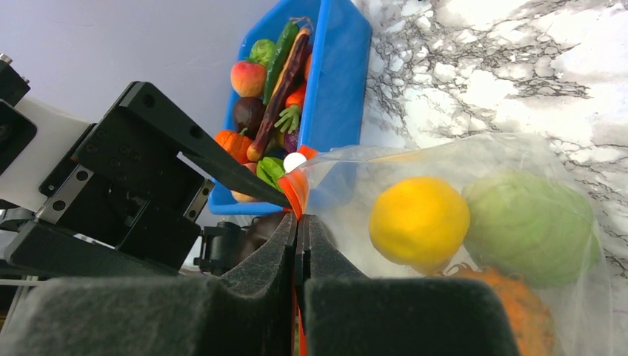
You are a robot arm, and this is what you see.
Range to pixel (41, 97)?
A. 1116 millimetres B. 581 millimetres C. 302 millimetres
B
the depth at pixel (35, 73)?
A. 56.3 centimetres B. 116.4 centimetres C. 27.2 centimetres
A
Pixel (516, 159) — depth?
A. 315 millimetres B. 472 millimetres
A
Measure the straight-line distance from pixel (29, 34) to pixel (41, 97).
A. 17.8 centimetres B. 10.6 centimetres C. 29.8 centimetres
B
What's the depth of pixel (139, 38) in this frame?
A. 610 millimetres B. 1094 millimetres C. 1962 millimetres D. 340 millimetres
A
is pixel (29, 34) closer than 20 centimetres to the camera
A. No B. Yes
A
